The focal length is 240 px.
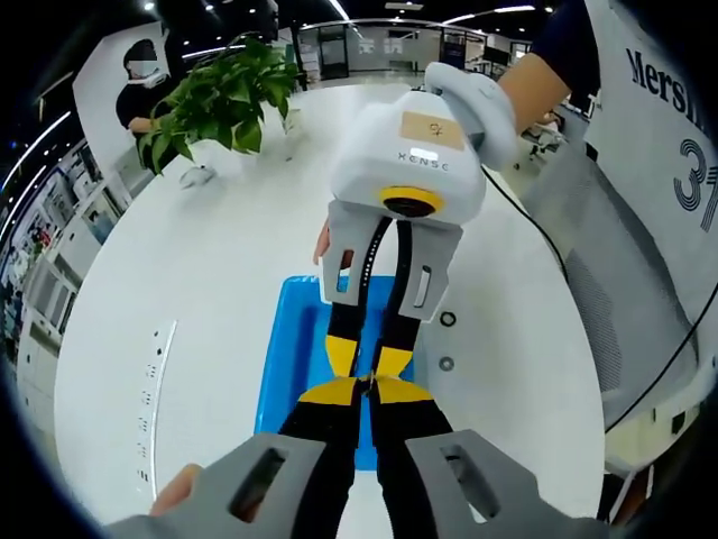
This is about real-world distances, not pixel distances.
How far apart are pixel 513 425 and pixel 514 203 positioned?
0.372m

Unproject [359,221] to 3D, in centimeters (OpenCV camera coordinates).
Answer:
(-0.2, -2.9, 14.2)

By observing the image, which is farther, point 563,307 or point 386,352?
point 563,307

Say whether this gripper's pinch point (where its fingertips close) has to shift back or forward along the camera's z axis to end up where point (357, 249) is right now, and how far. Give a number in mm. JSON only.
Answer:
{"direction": "forward", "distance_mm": 28}

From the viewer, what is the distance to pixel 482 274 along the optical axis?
27.7cm

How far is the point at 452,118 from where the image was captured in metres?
0.078

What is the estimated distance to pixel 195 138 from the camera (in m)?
0.330

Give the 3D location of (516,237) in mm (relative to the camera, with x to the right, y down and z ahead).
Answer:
(243, -52, 313)

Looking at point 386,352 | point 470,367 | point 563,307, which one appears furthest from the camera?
point 563,307

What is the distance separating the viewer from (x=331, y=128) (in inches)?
24.59

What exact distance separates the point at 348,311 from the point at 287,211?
0.286 metres

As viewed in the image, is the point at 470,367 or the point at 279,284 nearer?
the point at 470,367

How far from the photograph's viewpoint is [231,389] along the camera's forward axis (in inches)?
8.03

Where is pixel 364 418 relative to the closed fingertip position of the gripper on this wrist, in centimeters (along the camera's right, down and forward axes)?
(-0.2, 7.7, 7.0)

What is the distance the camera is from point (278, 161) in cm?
50.9

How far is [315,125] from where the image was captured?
664 mm

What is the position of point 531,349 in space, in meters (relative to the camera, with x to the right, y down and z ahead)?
(0.194, 0.091, 0.209)

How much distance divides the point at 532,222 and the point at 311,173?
1.433ft

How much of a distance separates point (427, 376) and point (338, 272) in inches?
5.69

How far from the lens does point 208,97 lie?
0.277 meters

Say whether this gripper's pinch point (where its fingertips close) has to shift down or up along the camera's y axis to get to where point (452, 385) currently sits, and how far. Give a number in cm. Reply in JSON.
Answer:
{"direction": "down", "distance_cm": 5.5}

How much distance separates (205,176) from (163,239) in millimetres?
215

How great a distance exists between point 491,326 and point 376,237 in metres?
0.184

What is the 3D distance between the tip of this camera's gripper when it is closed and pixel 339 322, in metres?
0.044

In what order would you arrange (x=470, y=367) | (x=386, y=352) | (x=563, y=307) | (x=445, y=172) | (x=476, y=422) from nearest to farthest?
1. (x=445, y=172)
2. (x=386, y=352)
3. (x=476, y=422)
4. (x=470, y=367)
5. (x=563, y=307)

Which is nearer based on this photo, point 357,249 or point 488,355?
point 357,249

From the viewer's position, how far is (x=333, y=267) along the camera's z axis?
0.145 m
